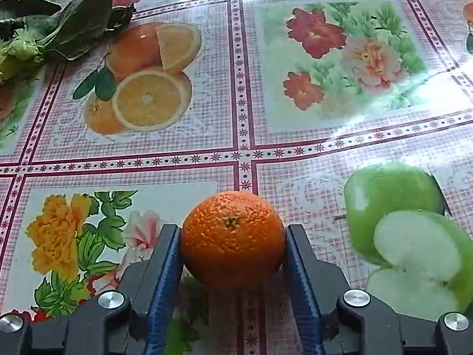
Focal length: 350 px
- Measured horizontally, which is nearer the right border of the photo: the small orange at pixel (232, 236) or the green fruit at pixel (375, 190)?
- The green fruit
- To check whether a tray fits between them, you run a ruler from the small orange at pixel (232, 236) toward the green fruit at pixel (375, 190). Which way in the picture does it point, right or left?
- Right
